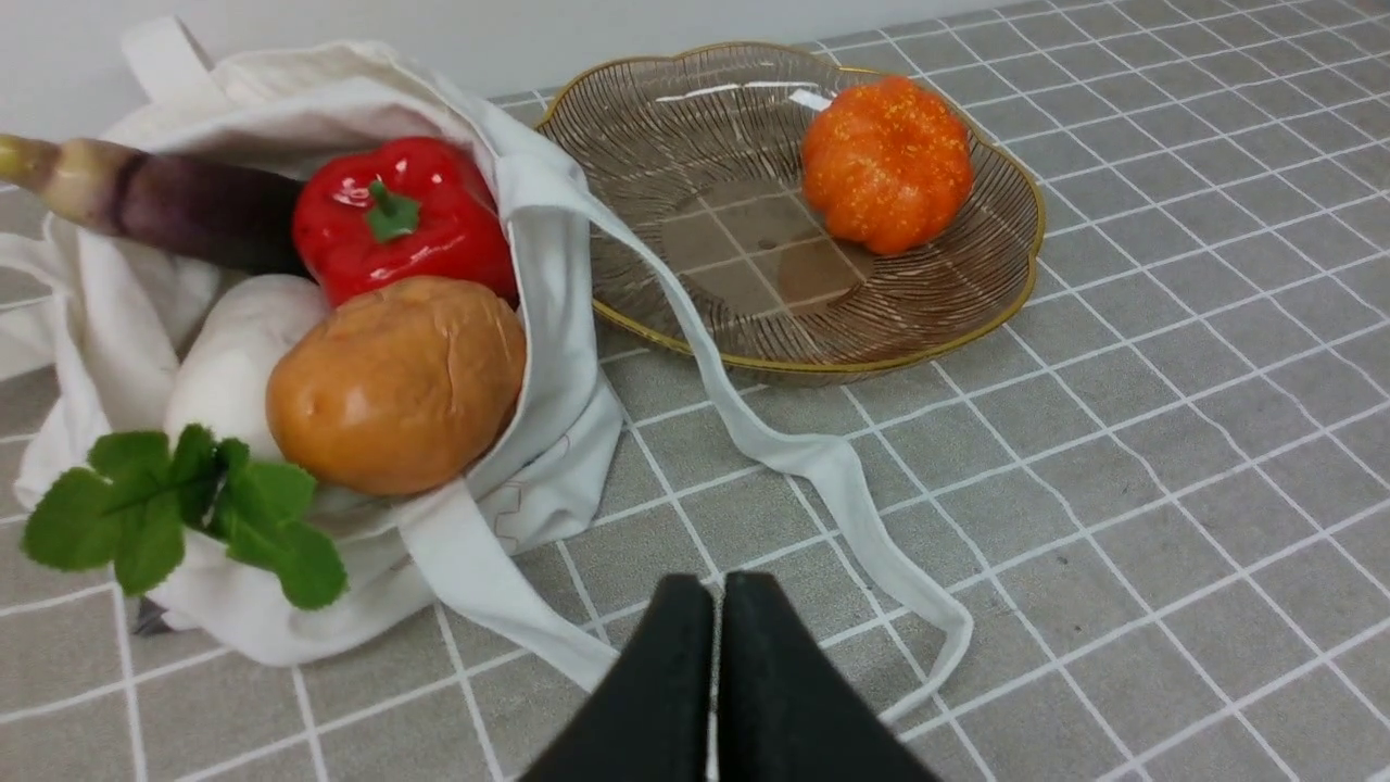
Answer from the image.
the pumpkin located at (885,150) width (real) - 8.2cm
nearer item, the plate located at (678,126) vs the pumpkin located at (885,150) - the pumpkin
